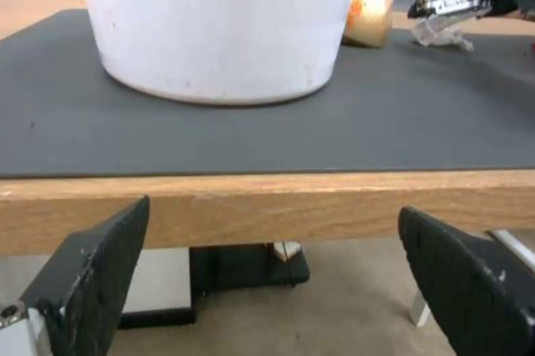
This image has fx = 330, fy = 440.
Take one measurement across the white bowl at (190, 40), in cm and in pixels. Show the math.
Physical size ≈ 17.3 cm
Edges: (95, 40), (340, 40)
Apparent size = 340 - 95 = 245 px
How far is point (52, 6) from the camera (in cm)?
48.1
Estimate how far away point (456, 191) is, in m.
0.169
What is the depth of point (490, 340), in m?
0.084
